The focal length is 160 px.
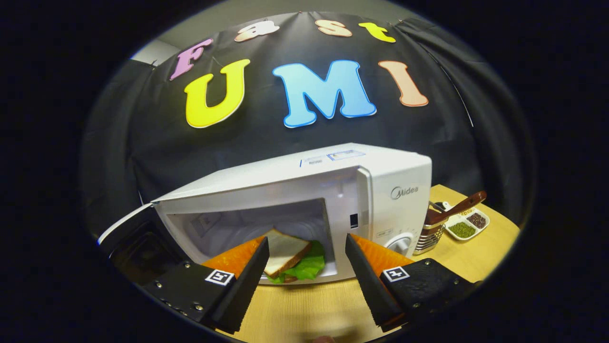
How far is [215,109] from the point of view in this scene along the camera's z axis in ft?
1.426

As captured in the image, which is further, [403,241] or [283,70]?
[283,70]

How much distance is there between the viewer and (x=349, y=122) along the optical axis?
0.440 m

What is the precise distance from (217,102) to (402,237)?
65.2 centimetres

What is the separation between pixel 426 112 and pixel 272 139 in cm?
60.5

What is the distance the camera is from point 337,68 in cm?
40.4

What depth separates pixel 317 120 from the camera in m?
0.445

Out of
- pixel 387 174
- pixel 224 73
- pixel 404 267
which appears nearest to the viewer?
pixel 404 267

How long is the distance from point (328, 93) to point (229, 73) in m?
0.395

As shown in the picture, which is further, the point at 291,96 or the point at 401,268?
the point at 291,96

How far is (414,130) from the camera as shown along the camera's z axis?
431mm

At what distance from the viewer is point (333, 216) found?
5.99 inches

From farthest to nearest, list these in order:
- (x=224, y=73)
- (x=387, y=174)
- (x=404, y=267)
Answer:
(x=224, y=73) > (x=387, y=174) > (x=404, y=267)

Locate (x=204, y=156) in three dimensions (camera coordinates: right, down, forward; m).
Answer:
(-0.367, -0.074, 0.467)

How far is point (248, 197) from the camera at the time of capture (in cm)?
14.1

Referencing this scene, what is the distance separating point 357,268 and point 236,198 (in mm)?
134

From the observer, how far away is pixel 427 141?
0.435m

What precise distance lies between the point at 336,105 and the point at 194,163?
563 mm

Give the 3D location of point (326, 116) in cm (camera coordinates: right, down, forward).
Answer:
(6.7, -20.5, 44.3)

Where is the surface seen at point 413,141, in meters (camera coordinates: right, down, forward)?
(0.393, -0.136, 0.440)

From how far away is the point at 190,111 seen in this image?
0.432m

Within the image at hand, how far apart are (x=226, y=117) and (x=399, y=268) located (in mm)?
581
